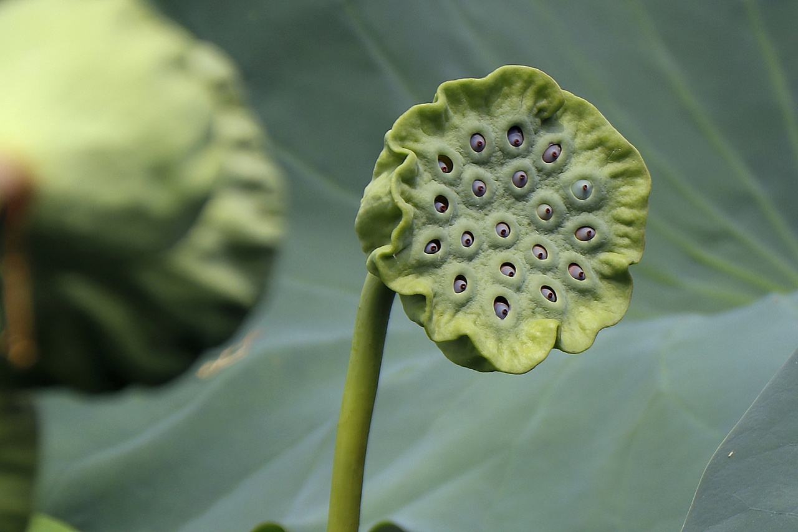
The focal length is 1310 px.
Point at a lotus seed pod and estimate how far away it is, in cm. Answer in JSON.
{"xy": [513, 219], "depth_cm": 40.9}
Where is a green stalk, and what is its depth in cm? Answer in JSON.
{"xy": [358, 405], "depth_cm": 38.3}
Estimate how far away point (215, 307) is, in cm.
30.4
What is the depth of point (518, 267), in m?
0.406
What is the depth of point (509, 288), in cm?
40.3
